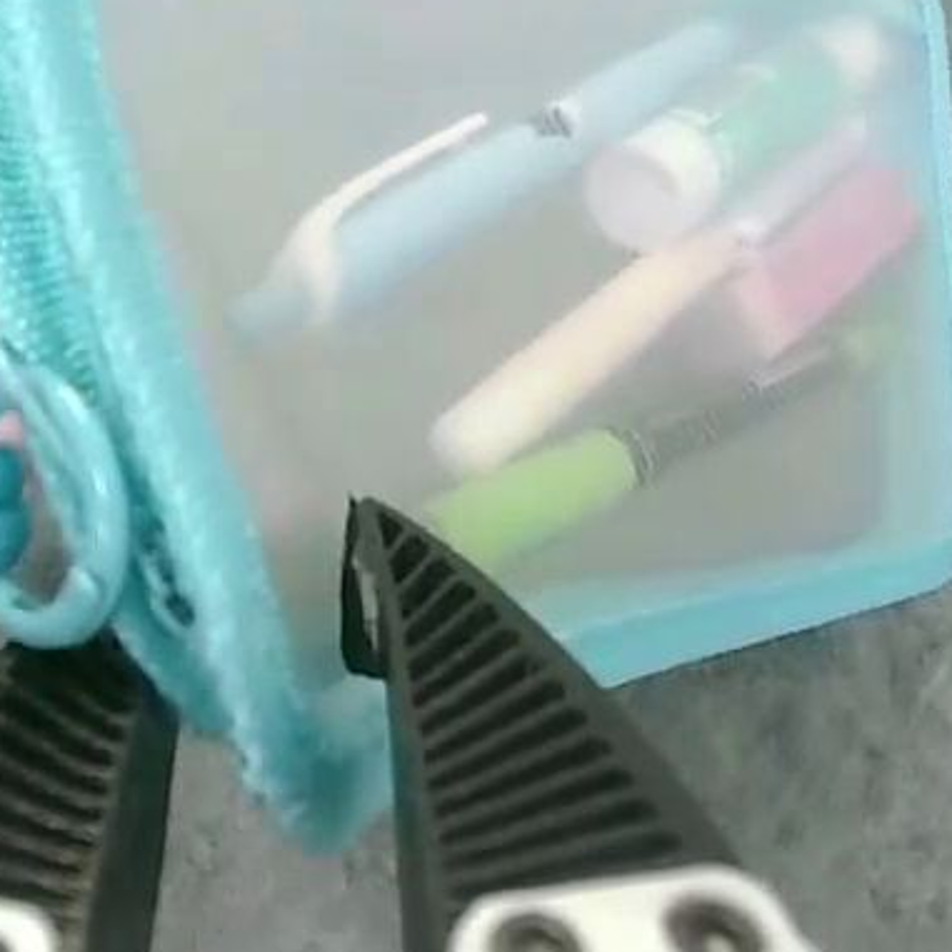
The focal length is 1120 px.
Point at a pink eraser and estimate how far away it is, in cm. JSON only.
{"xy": [788, 288], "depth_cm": 23.8}
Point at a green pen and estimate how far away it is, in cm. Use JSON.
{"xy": [500, 513], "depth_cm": 20.3}
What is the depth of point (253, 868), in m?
0.19
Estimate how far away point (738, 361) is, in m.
0.23
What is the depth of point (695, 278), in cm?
23.1
